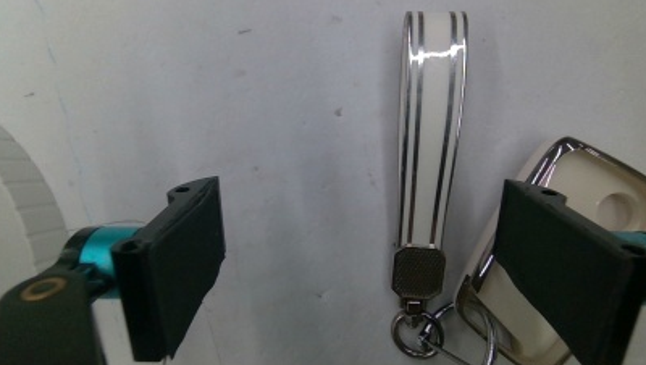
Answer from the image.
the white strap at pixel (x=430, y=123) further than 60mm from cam Yep
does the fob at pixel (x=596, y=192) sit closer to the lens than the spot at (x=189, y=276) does Nope
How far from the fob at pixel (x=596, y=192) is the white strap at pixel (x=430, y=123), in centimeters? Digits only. 5.5
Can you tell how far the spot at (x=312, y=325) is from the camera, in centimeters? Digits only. 12.6
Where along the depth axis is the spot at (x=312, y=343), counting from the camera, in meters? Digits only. 0.126
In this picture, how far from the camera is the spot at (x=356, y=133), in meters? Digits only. 0.121
